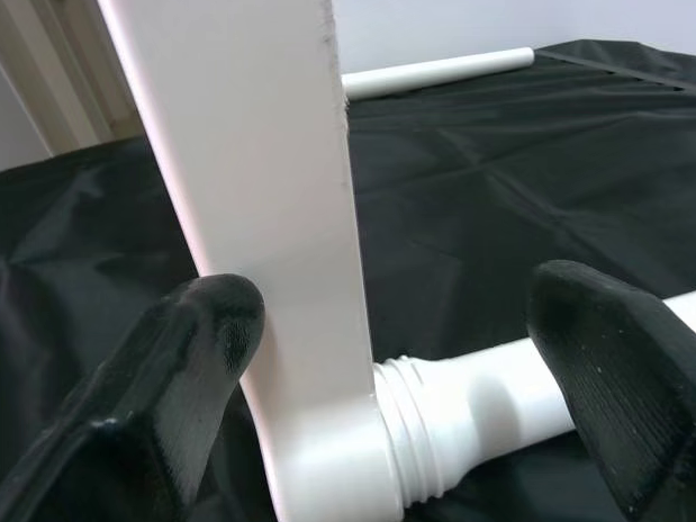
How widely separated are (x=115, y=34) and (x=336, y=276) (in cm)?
6.2

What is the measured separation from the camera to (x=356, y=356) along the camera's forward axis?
0.12 meters

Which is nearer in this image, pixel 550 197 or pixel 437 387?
pixel 437 387

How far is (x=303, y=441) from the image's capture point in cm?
12.0

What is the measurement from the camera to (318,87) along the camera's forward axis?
8.5cm

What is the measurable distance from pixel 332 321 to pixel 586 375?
5.5 cm

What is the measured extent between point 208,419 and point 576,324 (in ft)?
0.22

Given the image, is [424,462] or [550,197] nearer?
[424,462]

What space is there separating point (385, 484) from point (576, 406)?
59 mm

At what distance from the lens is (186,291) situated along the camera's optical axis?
8.0 cm

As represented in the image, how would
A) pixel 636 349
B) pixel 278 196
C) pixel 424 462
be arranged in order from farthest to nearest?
pixel 424 462 > pixel 278 196 > pixel 636 349

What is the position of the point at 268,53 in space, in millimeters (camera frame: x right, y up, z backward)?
(-14, 37, -80)

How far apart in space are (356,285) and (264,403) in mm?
40

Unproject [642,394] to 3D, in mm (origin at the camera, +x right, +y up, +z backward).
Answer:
(42, -19, -65)

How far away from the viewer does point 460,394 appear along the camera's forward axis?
13.6 cm

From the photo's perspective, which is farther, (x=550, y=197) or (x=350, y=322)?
(x=550, y=197)

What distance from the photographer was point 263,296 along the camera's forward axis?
0.332 ft

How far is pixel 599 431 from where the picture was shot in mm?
77

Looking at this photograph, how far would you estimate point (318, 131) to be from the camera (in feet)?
0.29

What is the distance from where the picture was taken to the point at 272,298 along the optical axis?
0.10m

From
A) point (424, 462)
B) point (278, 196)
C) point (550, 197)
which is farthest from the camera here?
point (550, 197)

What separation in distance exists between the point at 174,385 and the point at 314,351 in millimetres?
51

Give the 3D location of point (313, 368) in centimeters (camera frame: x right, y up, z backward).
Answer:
(-0.9, -2.6, -11.3)
